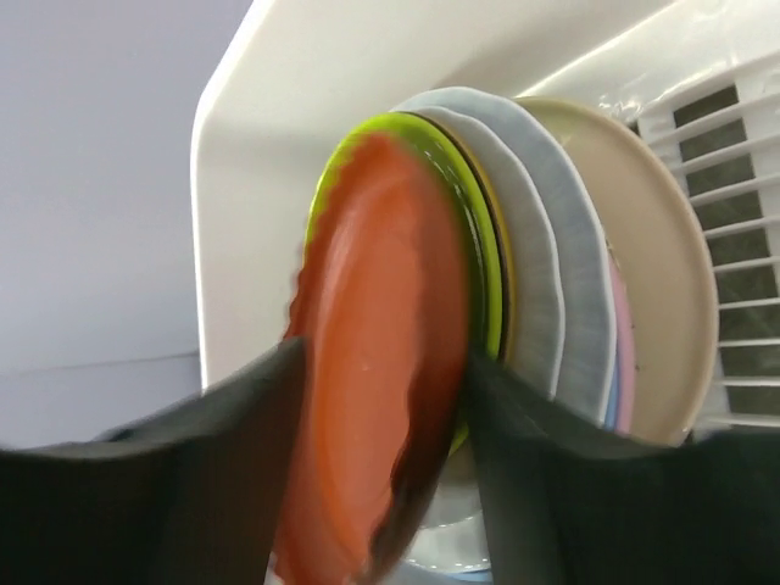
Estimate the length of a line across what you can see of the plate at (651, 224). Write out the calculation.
True span ≈ 13.2 cm
Edges: (593, 111), (694, 419)
Span in the image = √((694 - 593)² + (419 - 111)²) = 324 px
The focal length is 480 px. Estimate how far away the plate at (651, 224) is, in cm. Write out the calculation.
Distance from the camera = focal length × true span / span in the image = 480 × 13.2 / 324 = 19.6 cm
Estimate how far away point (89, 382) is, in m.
0.87
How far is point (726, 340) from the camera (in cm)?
18.7
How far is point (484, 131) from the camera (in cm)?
16.9
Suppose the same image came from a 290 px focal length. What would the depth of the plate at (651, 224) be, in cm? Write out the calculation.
Distance from the camera = focal length × true span / span in the image = 290 × 13.2 / 324 = 11.8 cm
